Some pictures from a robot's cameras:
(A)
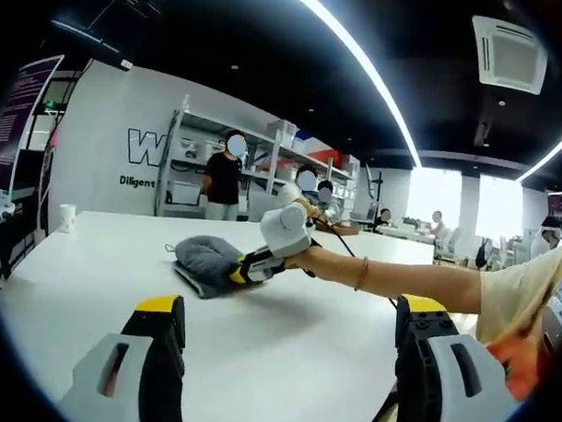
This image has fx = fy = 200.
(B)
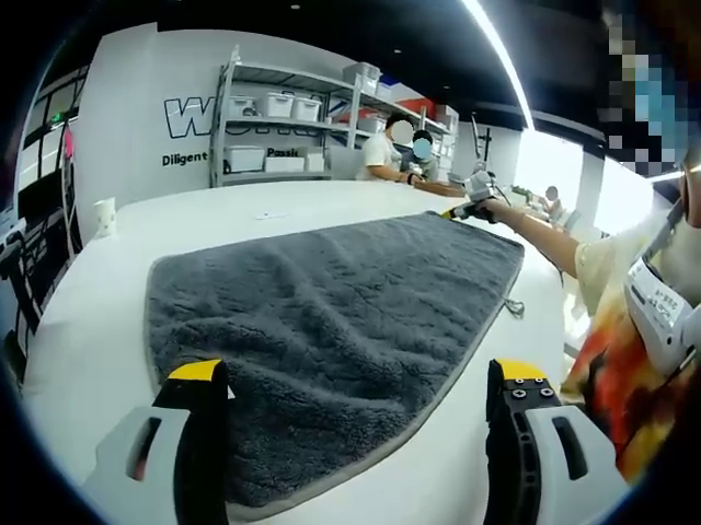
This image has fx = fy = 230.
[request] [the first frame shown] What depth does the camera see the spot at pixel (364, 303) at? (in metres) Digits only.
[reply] 0.36
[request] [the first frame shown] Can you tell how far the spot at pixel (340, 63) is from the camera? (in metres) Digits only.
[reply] 1.96
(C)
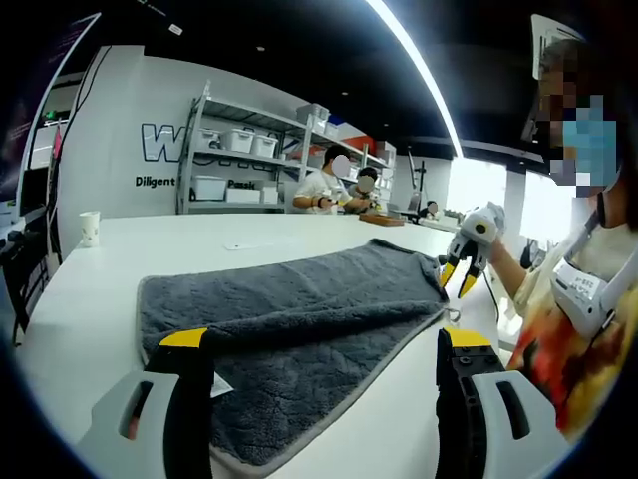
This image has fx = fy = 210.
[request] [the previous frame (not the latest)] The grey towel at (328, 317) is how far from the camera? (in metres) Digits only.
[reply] 0.20
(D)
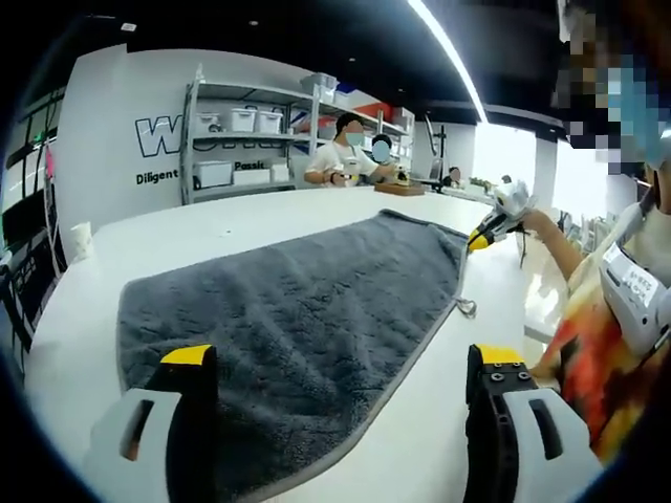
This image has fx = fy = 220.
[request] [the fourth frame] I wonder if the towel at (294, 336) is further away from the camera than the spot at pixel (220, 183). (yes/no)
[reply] no
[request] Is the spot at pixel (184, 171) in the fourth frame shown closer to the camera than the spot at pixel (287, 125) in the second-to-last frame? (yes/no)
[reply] yes
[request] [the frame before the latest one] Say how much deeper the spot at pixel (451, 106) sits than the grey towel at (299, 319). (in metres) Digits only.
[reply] 2.65
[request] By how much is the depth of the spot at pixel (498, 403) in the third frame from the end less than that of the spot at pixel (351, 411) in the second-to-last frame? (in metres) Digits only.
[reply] 0.06
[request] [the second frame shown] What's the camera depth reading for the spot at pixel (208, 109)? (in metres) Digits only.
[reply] 1.72
